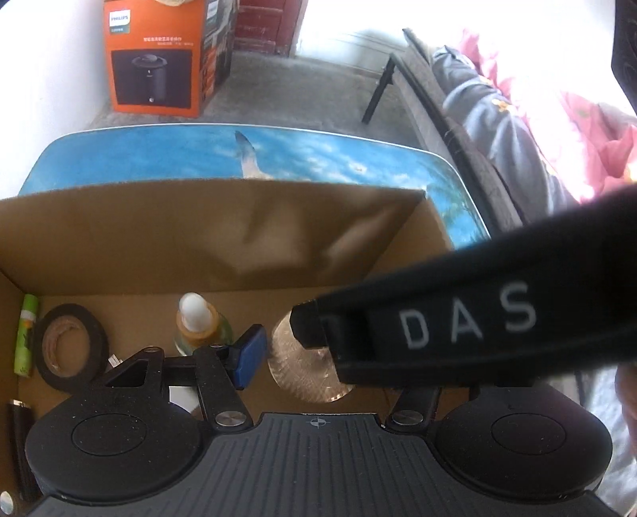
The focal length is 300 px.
> What is the depth value of the spot at (176, 350) in cm? Roughly is fine. Reply in plain English.
The spot at (176, 350) has a depth from the camera of 18 cm.
> the spot at (352, 12) further than 300 cm from cam
True or false?
False.
> Is the camera closer to the spot at (329, 288) than to the spot at (297, 29)? True or false?
True.
> What is the distance between the camera and the spot at (196, 468) in cm? Roughly is fine. Reply in plain English.
The picture puts the spot at (196, 468) at a depth of 4 cm.
> Which of the spot at (337, 35) and the spot at (479, 122) is at the front, depth-wise? Reply in plain English.
From the camera's viewpoint, the closer of the spot at (337, 35) and the spot at (479, 122) is the spot at (479, 122).
> What's the as-the-crow-flies distance from the spot at (329, 288) to the spot at (297, 29) in cm? Roughly is fine. Reply in plain English.
The estimated distance from the spot at (297, 29) to the spot at (329, 288) is 169 cm.
> So how far is the spot at (176, 350) from the spot at (479, 122) in cm? Roughly is fine. Reply in plain English.
The spot at (176, 350) and the spot at (479, 122) sit about 59 cm from each other.
> Tell me the distance between the spot at (196, 468) and the spot at (337, 35). Measure in cm. Roughly is fine. Reply in plain English.
From the spot at (196, 468) to the spot at (337, 35) it is 187 cm.
